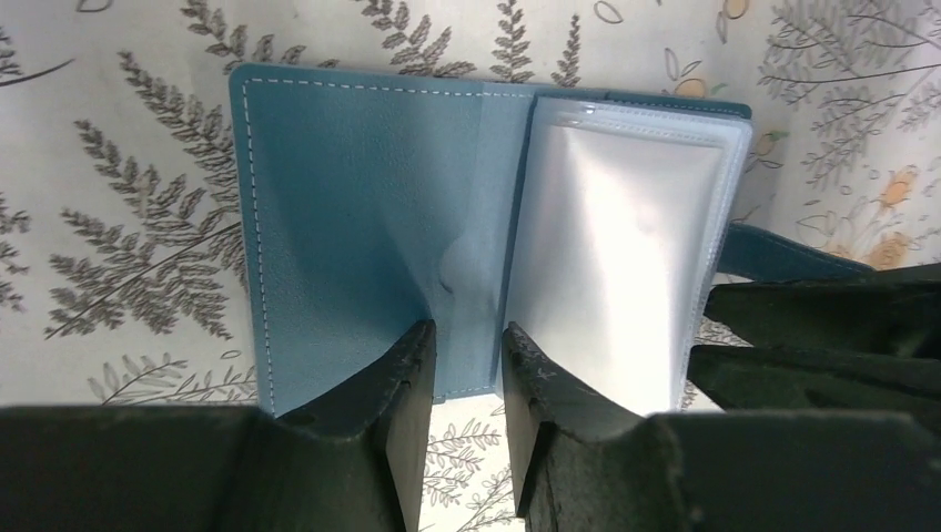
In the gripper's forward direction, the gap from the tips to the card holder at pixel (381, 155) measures 21mm.
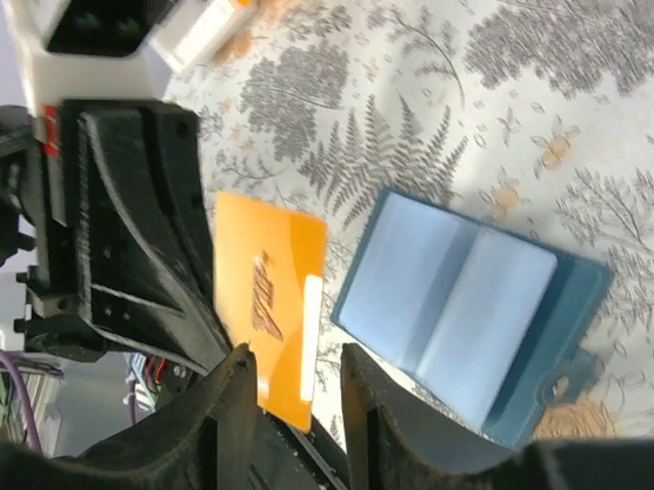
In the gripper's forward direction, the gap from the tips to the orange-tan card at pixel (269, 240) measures 47mm.
